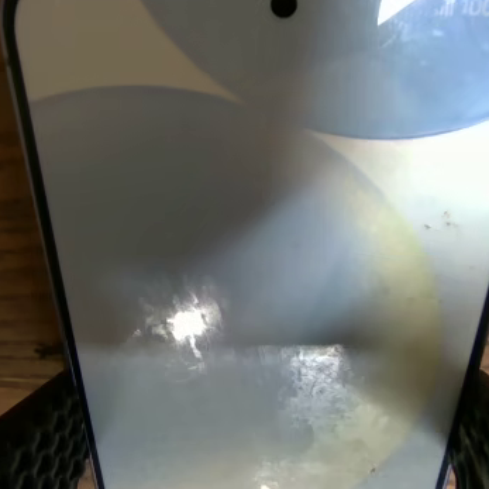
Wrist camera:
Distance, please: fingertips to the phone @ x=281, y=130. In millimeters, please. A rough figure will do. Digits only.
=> 58
